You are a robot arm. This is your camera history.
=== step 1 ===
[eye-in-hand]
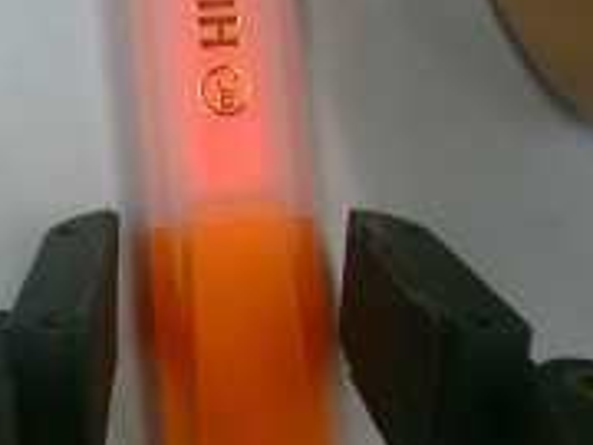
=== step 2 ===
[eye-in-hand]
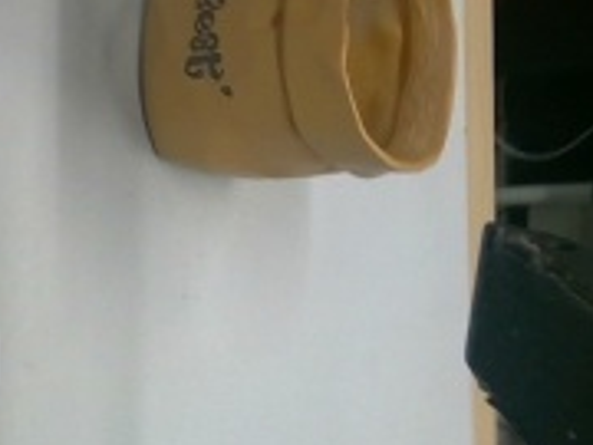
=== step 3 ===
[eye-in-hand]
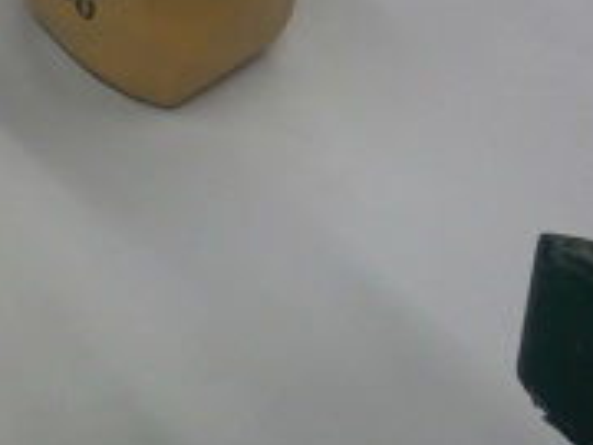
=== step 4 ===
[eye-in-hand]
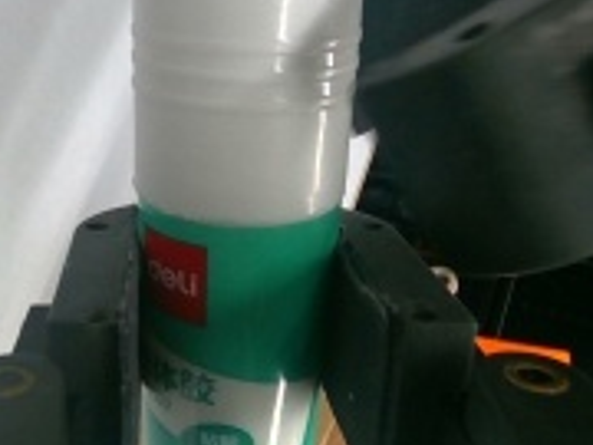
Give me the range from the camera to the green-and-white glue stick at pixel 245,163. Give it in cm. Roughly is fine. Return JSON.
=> {"value_cm": 7}
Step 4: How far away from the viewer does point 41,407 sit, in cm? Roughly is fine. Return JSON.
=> {"value_cm": 6}
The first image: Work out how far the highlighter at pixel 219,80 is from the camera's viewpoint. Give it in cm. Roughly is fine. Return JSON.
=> {"value_cm": 10}
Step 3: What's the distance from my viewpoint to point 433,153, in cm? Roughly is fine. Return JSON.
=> {"value_cm": 21}
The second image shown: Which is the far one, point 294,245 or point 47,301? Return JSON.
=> {"value": "point 294,245"}
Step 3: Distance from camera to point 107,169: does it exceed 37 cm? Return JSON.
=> {"value": false}
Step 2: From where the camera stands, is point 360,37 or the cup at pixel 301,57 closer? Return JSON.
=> {"value": "cup at pixel 301,57"}
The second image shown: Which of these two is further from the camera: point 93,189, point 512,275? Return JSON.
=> {"value": "point 93,189"}
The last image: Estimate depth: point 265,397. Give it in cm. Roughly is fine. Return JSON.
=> {"value_cm": 9}
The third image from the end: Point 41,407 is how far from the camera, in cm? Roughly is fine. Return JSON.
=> {"value_cm": 19}
